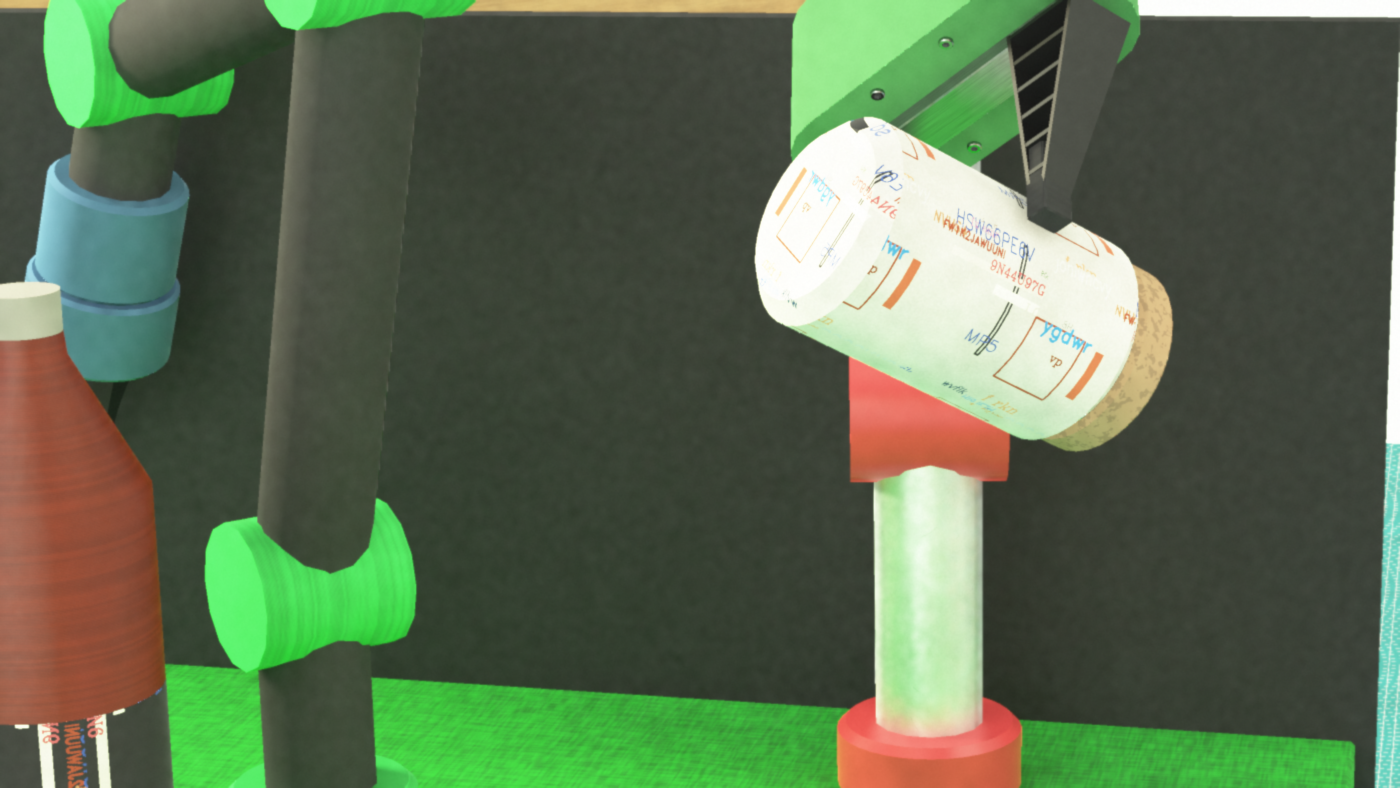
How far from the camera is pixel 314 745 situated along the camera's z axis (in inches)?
52.71

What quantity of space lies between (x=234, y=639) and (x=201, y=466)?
291mm

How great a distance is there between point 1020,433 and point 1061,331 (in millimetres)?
47

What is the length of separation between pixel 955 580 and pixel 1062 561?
0.420ft

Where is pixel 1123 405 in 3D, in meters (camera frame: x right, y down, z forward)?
(0.134, 0.004, 0.942)

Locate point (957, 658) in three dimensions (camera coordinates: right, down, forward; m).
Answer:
(0.122, 0.125, 1.403)

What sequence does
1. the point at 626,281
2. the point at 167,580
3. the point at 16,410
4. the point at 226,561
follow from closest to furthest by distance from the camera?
the point at 16,410
the point at 226,561
the point at 626,281
the point at 167,580

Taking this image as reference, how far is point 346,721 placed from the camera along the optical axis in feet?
4.40

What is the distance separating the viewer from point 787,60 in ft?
4.85

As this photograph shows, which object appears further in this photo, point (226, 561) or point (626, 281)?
point (626, 281)

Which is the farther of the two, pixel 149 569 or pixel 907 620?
pixel 907 620

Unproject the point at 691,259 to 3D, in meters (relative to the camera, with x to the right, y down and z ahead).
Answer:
(-0.004, -0.069, 1.515)

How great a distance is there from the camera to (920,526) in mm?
1385

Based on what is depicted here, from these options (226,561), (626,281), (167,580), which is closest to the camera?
(226,561)

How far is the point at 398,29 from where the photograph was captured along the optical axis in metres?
1.20

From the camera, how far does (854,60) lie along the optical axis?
992 millimetres

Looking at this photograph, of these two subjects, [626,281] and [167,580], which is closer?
[626,281]

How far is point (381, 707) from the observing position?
1.57 metres

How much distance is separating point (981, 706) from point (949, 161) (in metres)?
0.56

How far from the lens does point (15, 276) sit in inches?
63.51

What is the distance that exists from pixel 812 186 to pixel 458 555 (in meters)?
0.71

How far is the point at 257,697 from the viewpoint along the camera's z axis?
159.0 cm

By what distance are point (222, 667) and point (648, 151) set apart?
0.39 meters
